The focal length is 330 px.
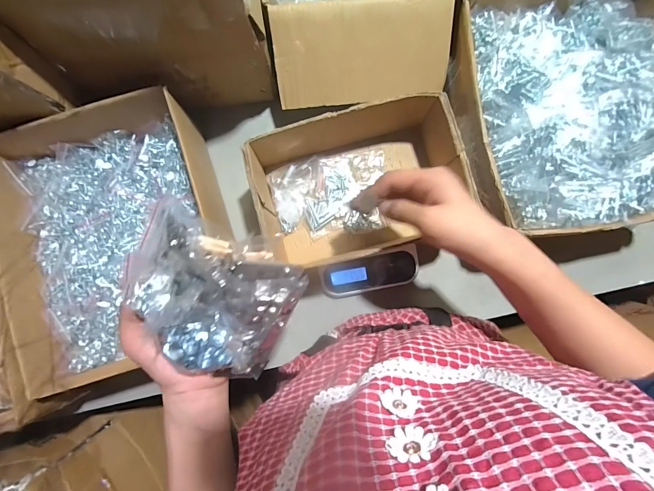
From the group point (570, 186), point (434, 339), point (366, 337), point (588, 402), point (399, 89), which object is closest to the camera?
point (588, 402)

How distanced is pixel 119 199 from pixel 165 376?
28.2 centimetres

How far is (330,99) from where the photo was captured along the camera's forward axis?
45.0cm

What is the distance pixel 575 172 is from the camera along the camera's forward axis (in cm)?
38.0

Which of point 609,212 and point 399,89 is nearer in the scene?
point 609,212

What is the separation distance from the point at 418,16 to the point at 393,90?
87 mm

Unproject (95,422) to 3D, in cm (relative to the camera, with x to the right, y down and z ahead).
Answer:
(-38.5, 29.4, 54.2)

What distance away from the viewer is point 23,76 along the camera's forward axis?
1.101 ft

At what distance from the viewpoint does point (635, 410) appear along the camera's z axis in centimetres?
17.4

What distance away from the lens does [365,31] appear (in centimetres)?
41.2

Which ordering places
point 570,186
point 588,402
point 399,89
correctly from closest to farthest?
point 588,402
point 570,186
point 399,89

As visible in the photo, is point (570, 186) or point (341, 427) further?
point (570, 186)

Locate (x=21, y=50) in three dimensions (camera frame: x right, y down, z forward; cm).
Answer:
(-31.6, -20.2, 33.7)

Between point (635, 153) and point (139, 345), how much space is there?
56.4cm

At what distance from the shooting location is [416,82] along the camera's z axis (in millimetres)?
444

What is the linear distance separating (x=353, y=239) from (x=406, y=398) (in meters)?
0.25

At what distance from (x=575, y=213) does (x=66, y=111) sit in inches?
24.16

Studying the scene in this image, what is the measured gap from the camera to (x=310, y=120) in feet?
1.27

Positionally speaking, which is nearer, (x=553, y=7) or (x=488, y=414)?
(x=488, y=414)

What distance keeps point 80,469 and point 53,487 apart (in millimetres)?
44

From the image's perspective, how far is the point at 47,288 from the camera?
1.307 feet

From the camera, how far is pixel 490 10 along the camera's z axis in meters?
0.42

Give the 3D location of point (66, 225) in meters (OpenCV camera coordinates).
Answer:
(-0.336, -0.026, 0.420)
